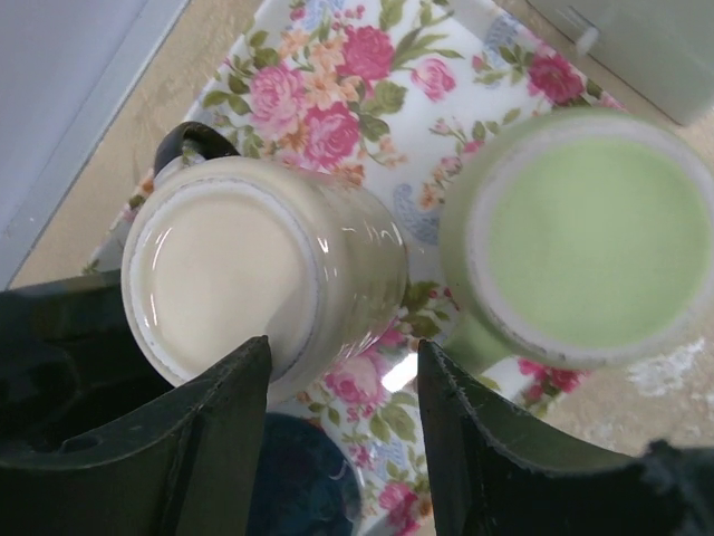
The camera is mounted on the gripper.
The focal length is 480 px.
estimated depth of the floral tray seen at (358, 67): 22 cm
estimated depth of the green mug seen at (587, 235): 11 cm
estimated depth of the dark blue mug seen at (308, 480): 21 cm
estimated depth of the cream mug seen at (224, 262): 15 cm
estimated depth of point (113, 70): 28 cm
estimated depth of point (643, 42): 17 cm
